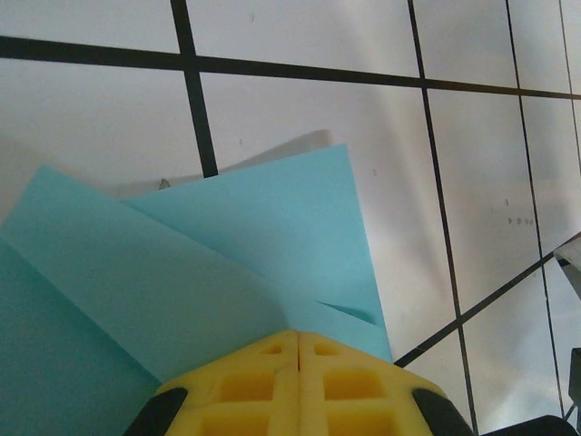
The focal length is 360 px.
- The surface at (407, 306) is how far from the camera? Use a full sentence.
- The surface at (407, 306) is at a depth of 130 mm.
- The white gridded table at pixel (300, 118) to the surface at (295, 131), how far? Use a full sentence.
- The white gridded table at pixel (300, 118) and the surface at (295, 131) sit about 4 mm from each other.
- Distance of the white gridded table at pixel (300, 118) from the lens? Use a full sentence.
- The camera is separated from the white gridded table at pixel (300, 118) by 104 mm.
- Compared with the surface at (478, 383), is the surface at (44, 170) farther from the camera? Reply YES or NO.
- NO
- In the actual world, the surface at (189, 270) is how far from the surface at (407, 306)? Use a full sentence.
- The segment joining the surface at (189, 270) and the surface at (407, 306) has a length of 84 mm.
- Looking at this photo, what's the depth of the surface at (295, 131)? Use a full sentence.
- The surface at (295, 131) is at a depth of 103 mm.
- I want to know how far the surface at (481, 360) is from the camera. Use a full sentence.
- The surface at (481, 360) has a depth from the camera of 161 mm.
